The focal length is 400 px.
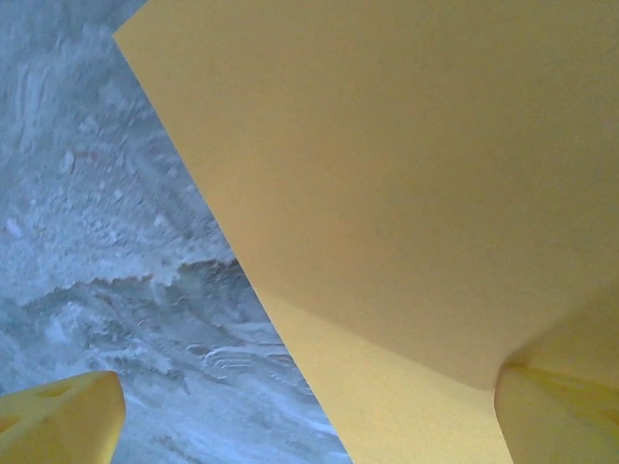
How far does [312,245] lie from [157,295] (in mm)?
84

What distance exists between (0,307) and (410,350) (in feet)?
0.982

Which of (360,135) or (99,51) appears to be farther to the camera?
(99,51)

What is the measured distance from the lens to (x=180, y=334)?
0.162 meters

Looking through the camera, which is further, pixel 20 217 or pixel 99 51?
pixel 20 217

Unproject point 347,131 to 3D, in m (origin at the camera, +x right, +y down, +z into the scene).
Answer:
(0.008, -0.020, 0.082)

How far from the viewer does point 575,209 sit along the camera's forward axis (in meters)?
0.068

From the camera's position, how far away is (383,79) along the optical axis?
0.239 ft

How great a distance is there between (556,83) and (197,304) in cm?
12.3

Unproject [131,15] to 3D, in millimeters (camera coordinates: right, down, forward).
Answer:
(-42, -51, 93)

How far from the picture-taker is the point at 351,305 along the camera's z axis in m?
0.105

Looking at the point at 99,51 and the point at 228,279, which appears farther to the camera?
the point at 228,279

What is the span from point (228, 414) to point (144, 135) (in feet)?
0.421

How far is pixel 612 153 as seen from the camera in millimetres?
61

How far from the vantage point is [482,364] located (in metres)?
0.093

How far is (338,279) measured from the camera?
103 millimetres

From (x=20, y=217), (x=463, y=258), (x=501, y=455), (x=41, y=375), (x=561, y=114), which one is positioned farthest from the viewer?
(x=41, y=375)

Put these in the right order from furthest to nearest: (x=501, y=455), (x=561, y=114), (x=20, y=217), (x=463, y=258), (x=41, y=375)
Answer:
(x=41, y=375), (x=20, y=217), (x=501, y=455), (x=463, y=258), (x=561, y=114)

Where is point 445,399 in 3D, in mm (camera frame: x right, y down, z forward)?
(36, 44, 104)

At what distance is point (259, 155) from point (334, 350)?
0.198 ft

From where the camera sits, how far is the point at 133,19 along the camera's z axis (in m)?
0.094

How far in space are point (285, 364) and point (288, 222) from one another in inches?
2.27

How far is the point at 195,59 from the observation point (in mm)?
91
